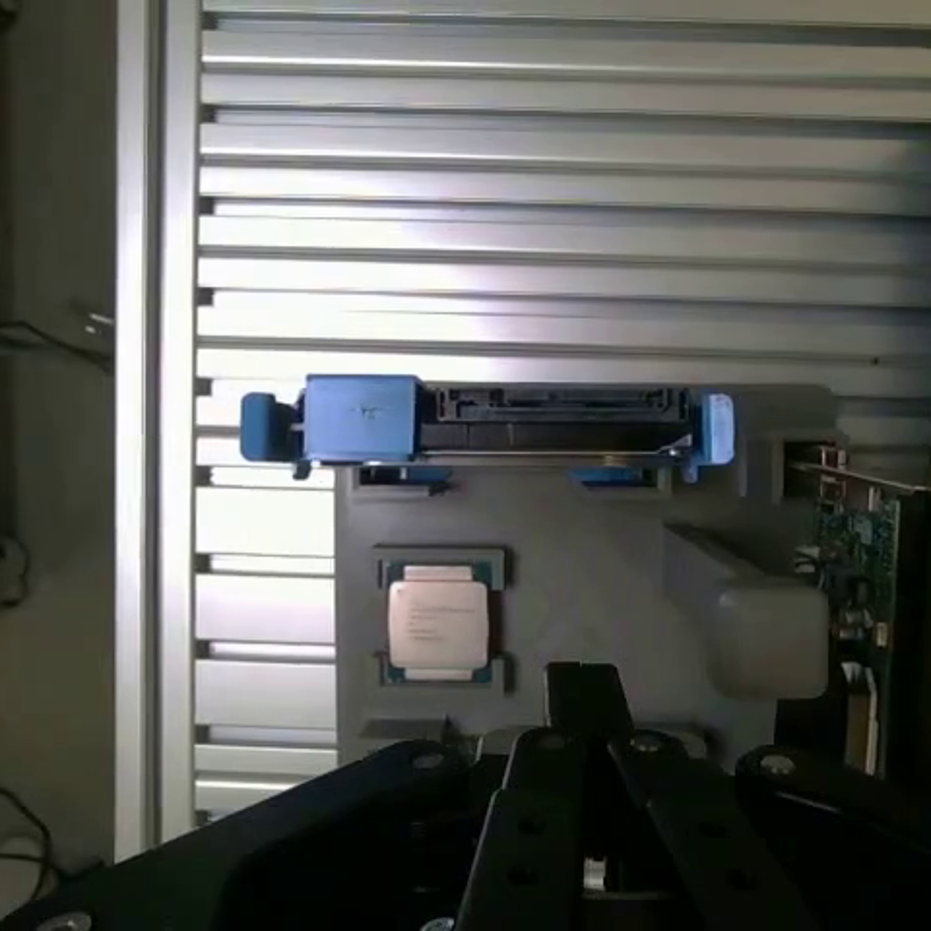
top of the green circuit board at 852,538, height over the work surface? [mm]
85 millimetres
